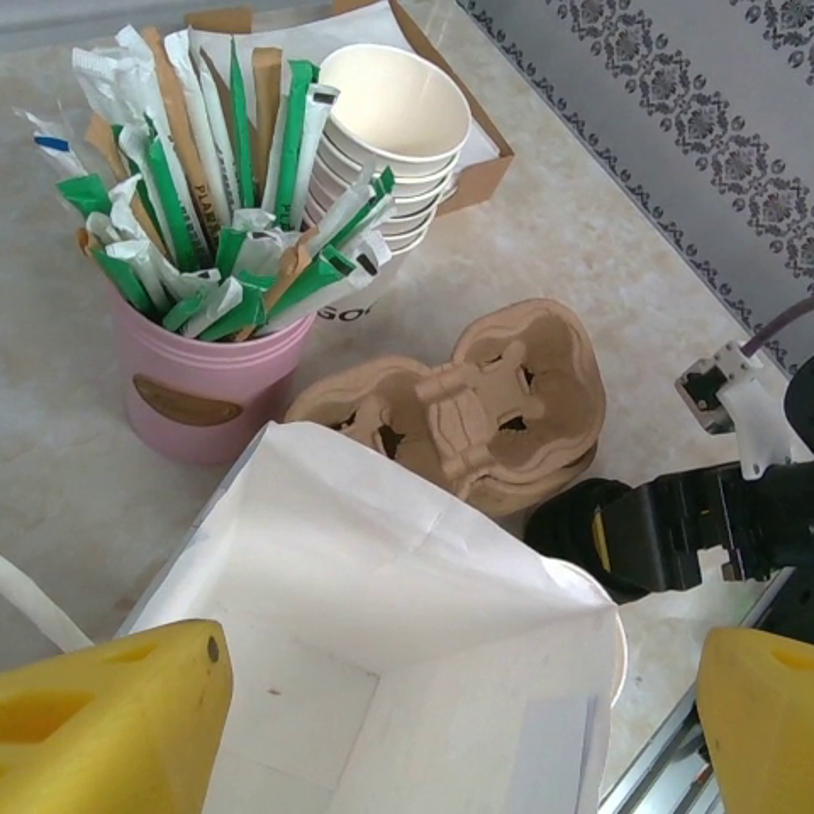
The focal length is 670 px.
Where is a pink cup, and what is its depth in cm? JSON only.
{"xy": [197, 397], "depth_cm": 34.7}
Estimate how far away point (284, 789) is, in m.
0.370
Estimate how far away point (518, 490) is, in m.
0.410
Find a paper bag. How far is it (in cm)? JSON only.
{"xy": [428, 665], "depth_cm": 33.4}
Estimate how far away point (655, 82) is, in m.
0.710
